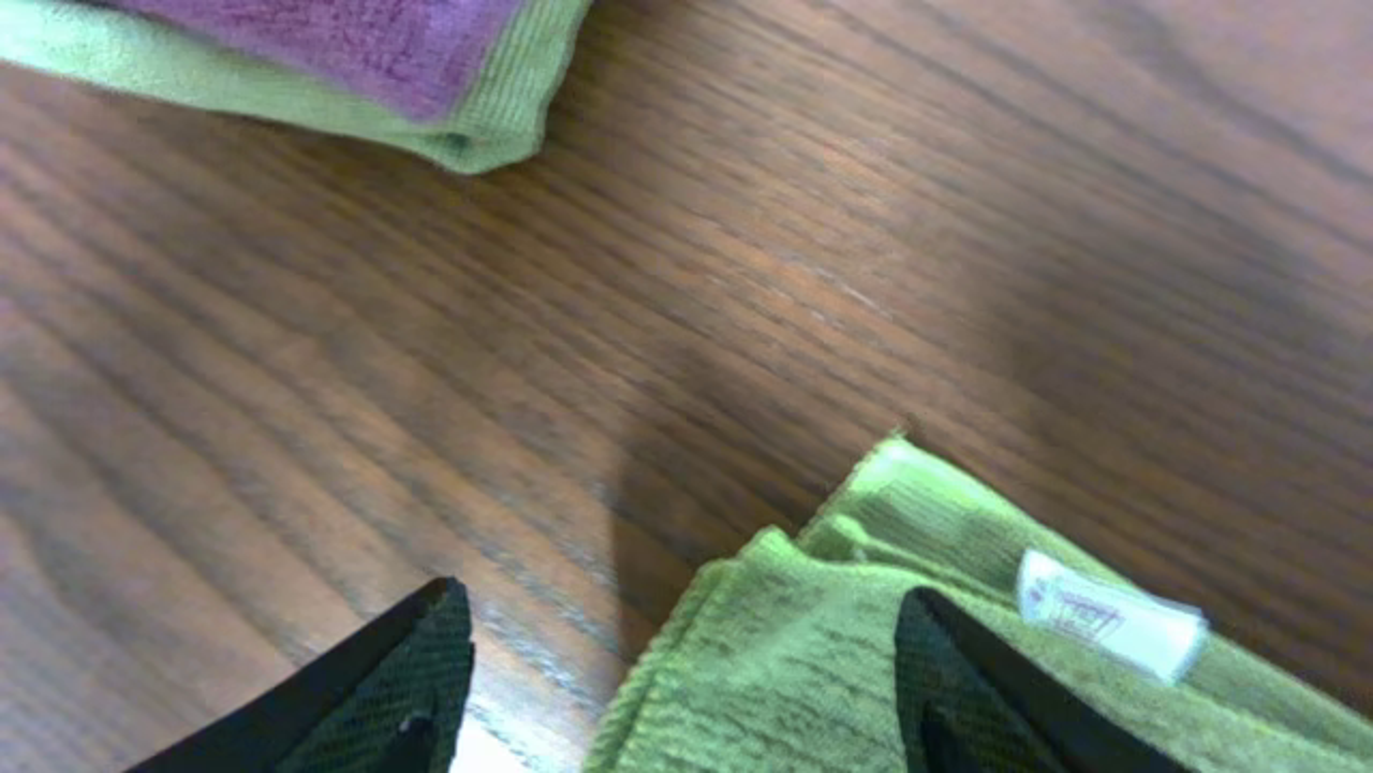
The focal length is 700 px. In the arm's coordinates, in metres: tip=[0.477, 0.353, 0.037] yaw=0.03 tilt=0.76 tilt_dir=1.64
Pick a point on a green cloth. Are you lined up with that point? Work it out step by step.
Green cloth: pixel (756, 694)
Going straight down, the gripper lands at: (688, 635)
Error right in the image ~ 0.013 m
Error up in the image ~ -0.010 m
Image right, in the arm's axes = (cos(yaw), sin(yaw)) = (cos(0.03), sin(0.03)) = (1.000, 0.030)
Image up, in the arm's axes = (-sin(yaw), cos(yaw)) = (-0.030, 1.000)
Move = error right * image right + error up * image up = 0.013 * (1.000, 0.030) + (-0.010) * (-0.030, 1.000) = (0.013, -0.010) m
Target = tip + move = (0.477, 0.353) + (0.013, -0.010) = (0.490, 0.343) m
Length of the move = sqrt(0.013**2 + (-0.010)**2) = 0.016 m
Lined up (within 0.02 m)? 0.016 < 0.02, so yes
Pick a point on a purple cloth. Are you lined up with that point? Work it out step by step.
Purple cloth: pixel (397, 50)
Going straight down, the gripper lands at: (688, 635)
Error right in the image ~ -0.047 m
Error up in the image ~ 0.093 m
Image right, in the arm's axes = (cos(yaw), sin(yaw)) = (cos(0.03), sin(0.03)) = (1.000, 0.030)
Image up, in the arm's axes = (-sin(yaw), cos(yaw)) = (-0.030, 1.000)
Move = error right * image right + error up * image up = -0.047 * (1.000, 0.030) + 0.093 * (-0.030, 1.000) = (-0.050, 0.092) m
Target = tip + move = (0.477, 0.353) + (-0.050, 0.092) = (0.427, 0.445) m
Length of the move = sqrt((-0.050)**2 + 0.092**2) = 0.105 m
Lined up (within 0.02 m)? 0.105 >= 0.02, so no
